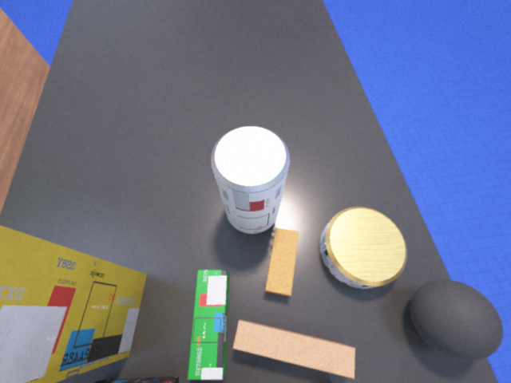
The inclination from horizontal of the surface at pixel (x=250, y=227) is 90°.
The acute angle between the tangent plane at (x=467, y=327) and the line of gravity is 66°.
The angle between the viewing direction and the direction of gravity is 26°.
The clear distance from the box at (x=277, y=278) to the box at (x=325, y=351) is 31mm.
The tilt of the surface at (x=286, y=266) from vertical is 90°.
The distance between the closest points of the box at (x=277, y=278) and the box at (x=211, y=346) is 39mm.
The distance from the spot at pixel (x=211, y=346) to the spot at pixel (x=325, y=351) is 102mm.
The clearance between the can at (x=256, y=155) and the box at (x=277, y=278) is 7mm.
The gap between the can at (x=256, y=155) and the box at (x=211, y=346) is 49mm.
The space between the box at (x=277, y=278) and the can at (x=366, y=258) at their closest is 27mm.
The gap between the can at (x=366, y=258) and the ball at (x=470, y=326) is 20mm.
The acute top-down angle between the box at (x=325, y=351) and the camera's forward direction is 78°.
